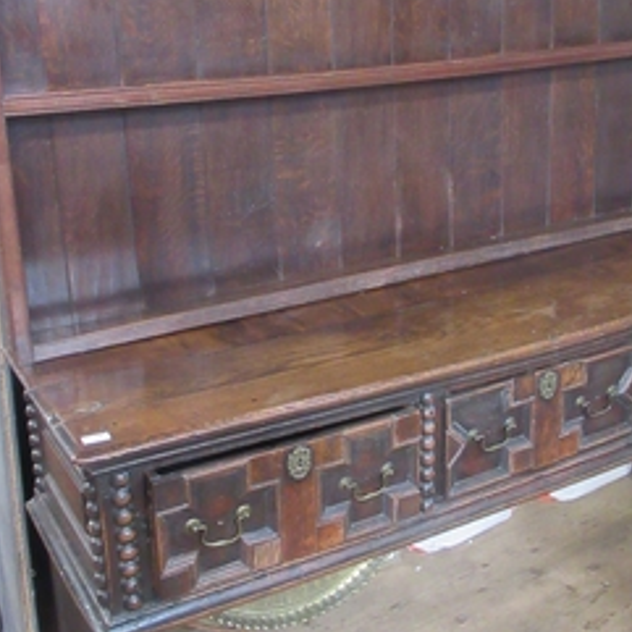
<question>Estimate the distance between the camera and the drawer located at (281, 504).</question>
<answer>The depth is 7.5 feet.</answer>
